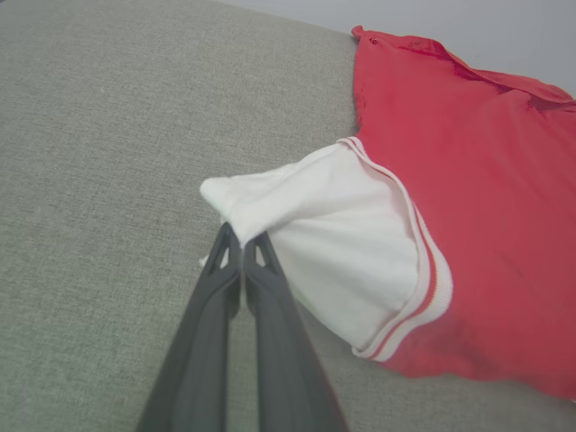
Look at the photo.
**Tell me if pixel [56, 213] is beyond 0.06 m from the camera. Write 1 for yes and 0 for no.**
1

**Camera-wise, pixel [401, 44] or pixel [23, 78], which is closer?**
Pixel [23, 78]

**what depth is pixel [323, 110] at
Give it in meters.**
Roughly 0.259 m

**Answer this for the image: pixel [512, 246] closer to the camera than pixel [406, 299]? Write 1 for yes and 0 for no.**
0

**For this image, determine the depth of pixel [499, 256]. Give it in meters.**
Roughly 0.228 m

